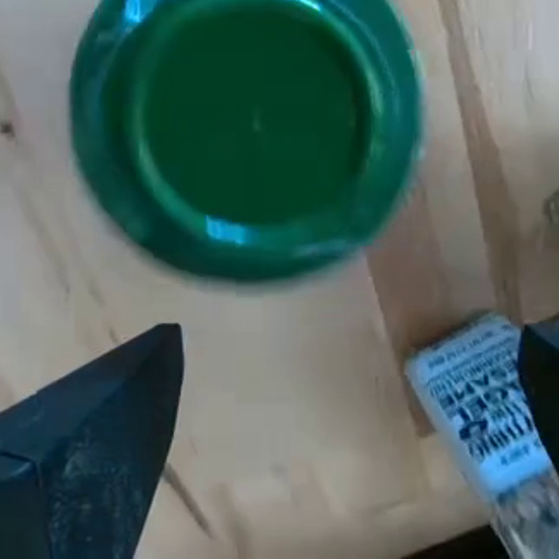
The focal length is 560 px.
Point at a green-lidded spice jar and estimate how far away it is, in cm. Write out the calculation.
Position in the image: (246, 86)
Edges: (71, 110), (420, 110)
Apparent size = 420 − 71 = 349 px
Actual size ≈ 4.3 cm
Depth = focal length × actual size ÷ apparent size = 560 × 4.3 ÷ 349 = 6.9 cm
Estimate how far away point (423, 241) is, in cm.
20.0
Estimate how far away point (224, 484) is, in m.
0.23
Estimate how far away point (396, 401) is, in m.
0.22
